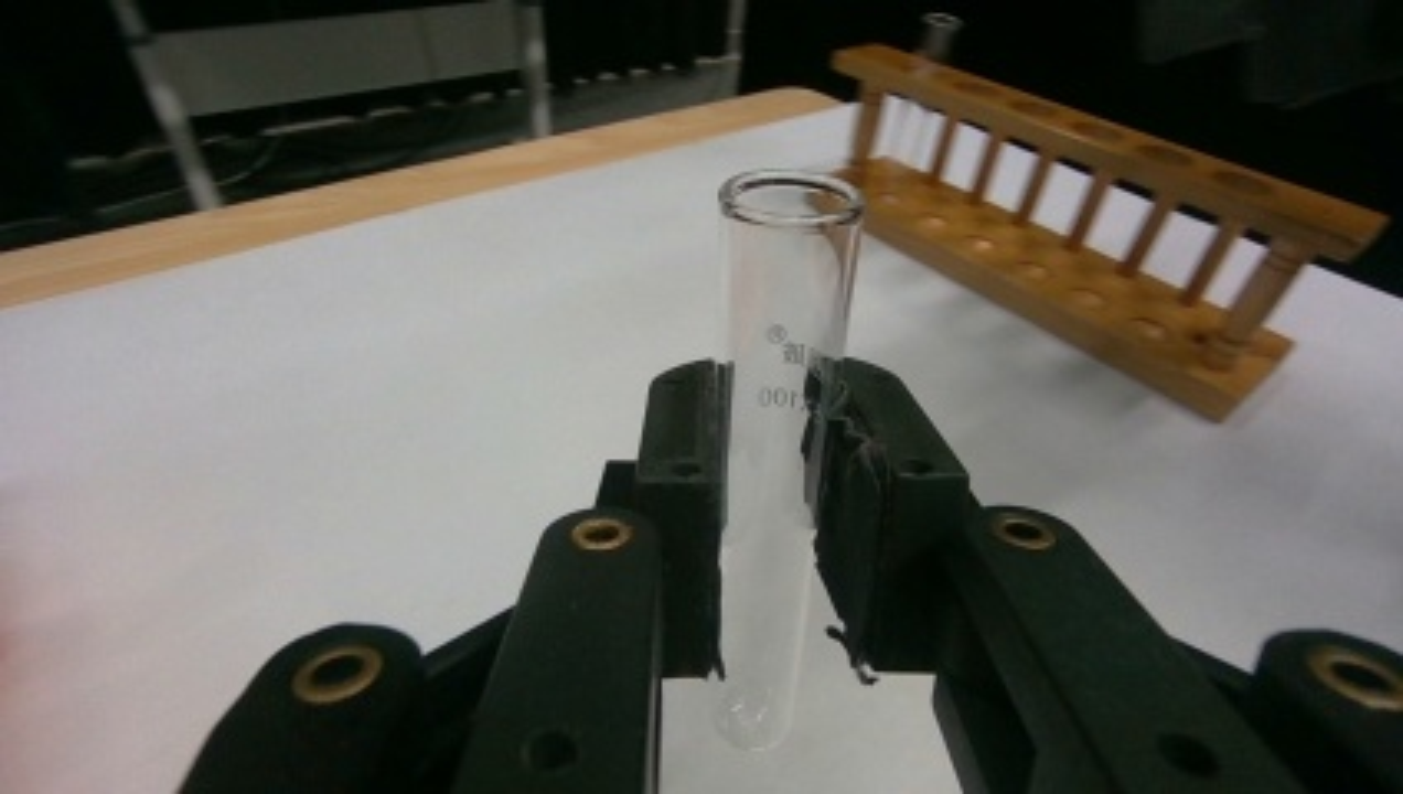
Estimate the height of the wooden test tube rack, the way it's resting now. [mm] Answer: 86
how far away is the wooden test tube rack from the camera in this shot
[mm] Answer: 311
